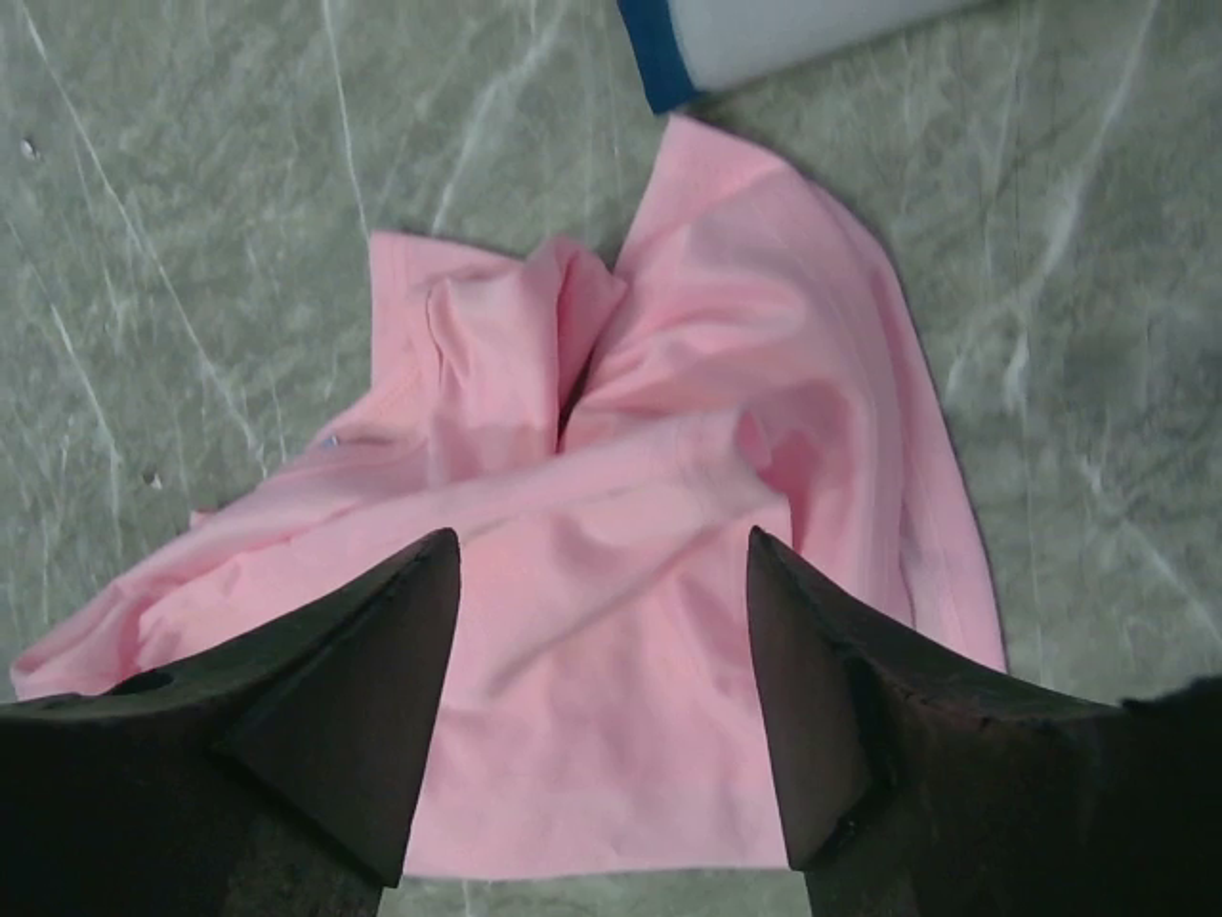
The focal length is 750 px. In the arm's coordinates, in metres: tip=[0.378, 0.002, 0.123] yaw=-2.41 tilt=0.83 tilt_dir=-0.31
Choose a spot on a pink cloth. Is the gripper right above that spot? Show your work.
Pink cloth: at (632, 440)
Where the gripper would land: (719, 487)
Error right in the picture ≈ -0.026 m
Error up in the picture ≈ 0.011 m
Picture right, in the arm's axes = (cos(yaw), sin(yaw)) = (cos(-2.41), sin(-2.41)) = (-0.744, -0.668)
Picture up, in the arm's axes = (-sin(yaw), cos(yaw)) = (0.668, -0.744)
Move = error right × picture right + error up × picture up = -0.026 × (-0.744, -0.668) + 0.011 × (0.668, -0.744) = (0.027, 0.009) m
Goal = tip + move = (0.378, 0.002) + (0.027, 0.009) = (0.405, 0.011) m
Length of the move = √(0.027² + 0.009²) = 0.028 m
Lined up (within 0.02 m)? 0.028 ≥ 0.02, so no
